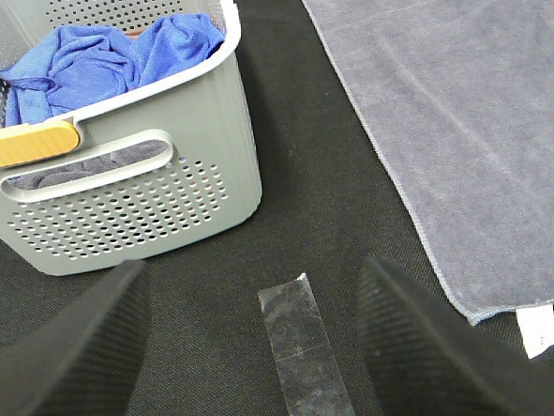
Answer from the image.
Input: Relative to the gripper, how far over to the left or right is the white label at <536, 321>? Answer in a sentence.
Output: Compared with the fingertips, the white label at <536, 321> sits off to the side by 207 mm to the right.
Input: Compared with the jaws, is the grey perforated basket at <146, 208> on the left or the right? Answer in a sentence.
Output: Relative to the end effector, the grey perforated basket at <146, 208> falls on the left.
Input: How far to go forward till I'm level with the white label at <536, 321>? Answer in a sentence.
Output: Along where the gripper points, the separation between its tips and the white label at <536, 321> is 170 mm.
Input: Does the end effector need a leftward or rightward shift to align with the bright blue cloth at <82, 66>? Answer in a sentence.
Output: Aligning the TCP with the bright blue cloth at <82, 66> requires a shift to the left.
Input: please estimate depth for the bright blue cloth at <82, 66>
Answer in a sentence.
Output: Looking through the camera, the bright blue cloth at <82, 66> is about 500 mm away.
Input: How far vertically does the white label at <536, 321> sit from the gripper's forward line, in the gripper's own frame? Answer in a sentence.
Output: In the gripper's frame, the white label at <536, 321> sits relative to its pointing line, up or down, at 148 mm down.
